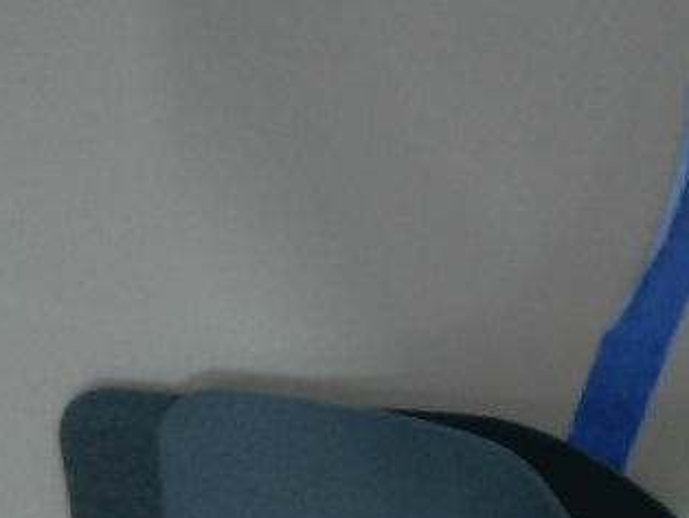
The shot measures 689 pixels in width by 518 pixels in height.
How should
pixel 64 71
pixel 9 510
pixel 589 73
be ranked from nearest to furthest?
pixel 589 73 < pixel 64 71 < pixel 9 510

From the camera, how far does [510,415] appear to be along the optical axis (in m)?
0.168

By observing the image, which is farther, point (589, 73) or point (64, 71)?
point (64, 71)

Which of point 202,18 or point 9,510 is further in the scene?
point 9,510

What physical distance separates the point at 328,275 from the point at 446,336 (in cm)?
2.2

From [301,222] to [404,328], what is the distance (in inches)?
0.95

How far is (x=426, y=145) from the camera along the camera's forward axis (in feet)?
0.520

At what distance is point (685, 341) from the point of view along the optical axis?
0.513ft

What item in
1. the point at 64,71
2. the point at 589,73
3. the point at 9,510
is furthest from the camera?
the point at 9,510

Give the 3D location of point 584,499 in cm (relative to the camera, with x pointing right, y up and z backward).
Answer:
(3.9, -3.9, -16.0)

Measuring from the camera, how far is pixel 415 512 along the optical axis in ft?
0.546

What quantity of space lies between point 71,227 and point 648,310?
3.82 inches

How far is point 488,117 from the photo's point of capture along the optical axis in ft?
0.507

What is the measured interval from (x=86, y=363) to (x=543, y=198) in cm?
8.6

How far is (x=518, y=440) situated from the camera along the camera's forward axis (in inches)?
6.48

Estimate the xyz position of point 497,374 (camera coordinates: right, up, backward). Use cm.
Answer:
(2.5, -1.9, -16.7)

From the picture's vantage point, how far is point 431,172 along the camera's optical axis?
0.523 ft

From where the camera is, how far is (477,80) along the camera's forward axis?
0.153 meters

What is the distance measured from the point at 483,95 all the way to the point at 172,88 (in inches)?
1.95

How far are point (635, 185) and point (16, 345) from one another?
0.367 feet

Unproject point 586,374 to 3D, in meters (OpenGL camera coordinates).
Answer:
(0.040, -0.019, -0.162)

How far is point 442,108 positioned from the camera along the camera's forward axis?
0.156 m

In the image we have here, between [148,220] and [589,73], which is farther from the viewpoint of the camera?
[148,220]
